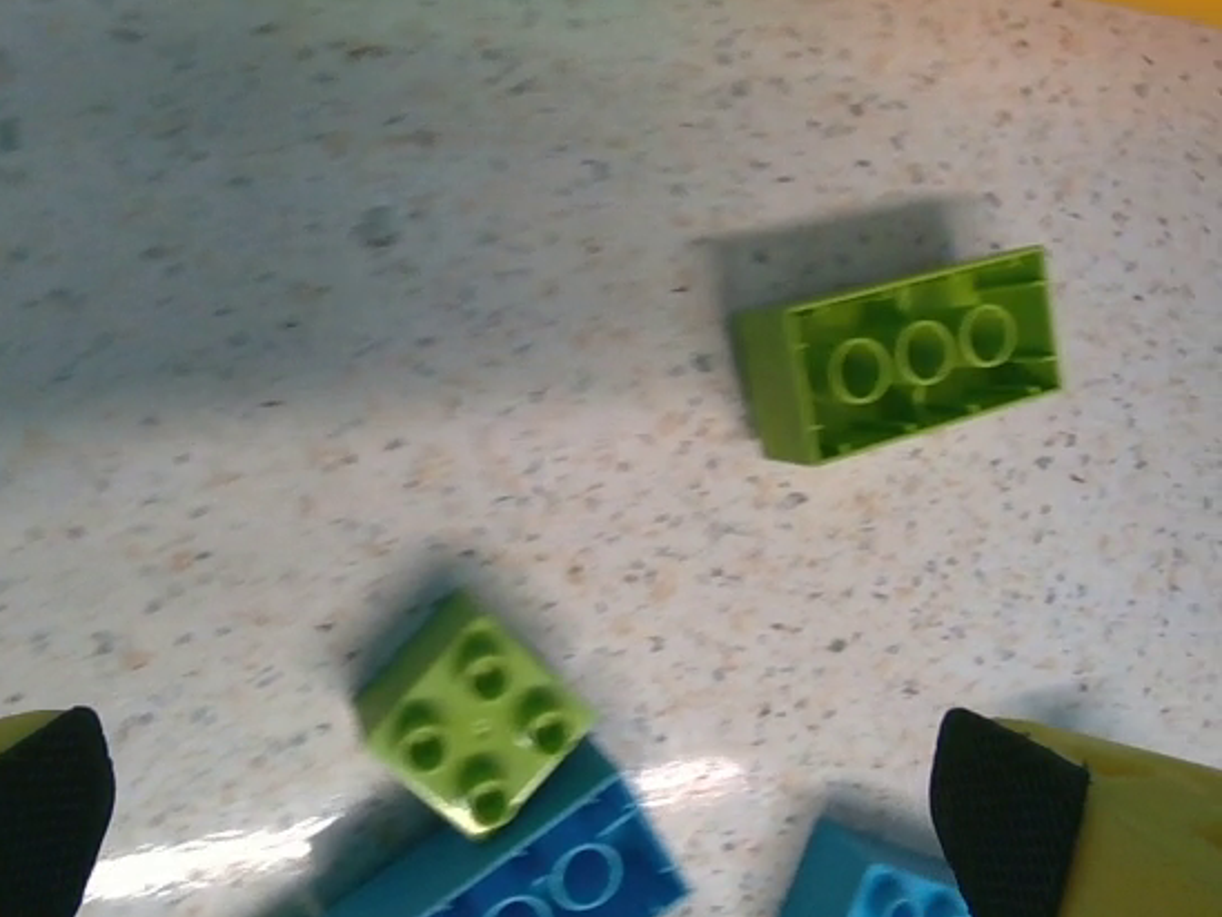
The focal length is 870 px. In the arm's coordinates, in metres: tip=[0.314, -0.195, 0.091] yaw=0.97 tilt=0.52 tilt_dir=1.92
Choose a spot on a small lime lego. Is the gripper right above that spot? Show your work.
Small lime lego: pixel (472, 711)
Spot straight below the gripper: (395, 594)
Gap right in the image ≈ 0.010 m
Gap up in the image ≈ -0.018 m
Image right, in the arm's axes = (cos(yaw), sin(yaw)) = (cos(0.97), sin(0.97)) = (0.565, 0.825)
Image up, in the arm's axes = (-sin(yaw), cos(yaw)) = (-0.825, 0.565)
Move = gap right · image right + gap up · image up = 0.010 · (0.565, 0.825) + (-0.018) · (-0.825, 0.565) = (0.020, -0.002) m
Goal = tip + move = (0.314, -0.195) + (0.020, -0.002) = (0.334, -0.197) m
Distance to move = √(0.020² + (-0.002)²) = 0.02010 m
Lined up (within 0.02 m)? 0.02010 ≥ 0.02, so no
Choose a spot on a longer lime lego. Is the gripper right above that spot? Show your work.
Longer lime lego: pixel (900, 355)
Spot straight below the gripper: (395, 594)
Gap right in the image ≈ 0.097 m
Gap up in the image ≈ 0.046 m
Image right, in the arm's axes = (cos(yaw), sin(yaw)) = (cos(0.97), sin(0.97)) = (0.565, 0.825)
Image up, in the arm's axes = (-sin(yaw), cos(yaw)) = (-0.825, 0.565)
Move = gap right · image right + gap up · image up = 0.097 · (0.565, 0.825) + 0.046 · (-0.825, 0.565) = (0.017, 0.106) m
Goal = tip + move = (0.314, -0.195) + (0.017, 0.106) = (0.331, -0.089) m
Distance to move = √(0.017² + 0.106²) = 0.107 m
Lined up (within 0.02 m)? 0.107 ≥ 0.02, so no
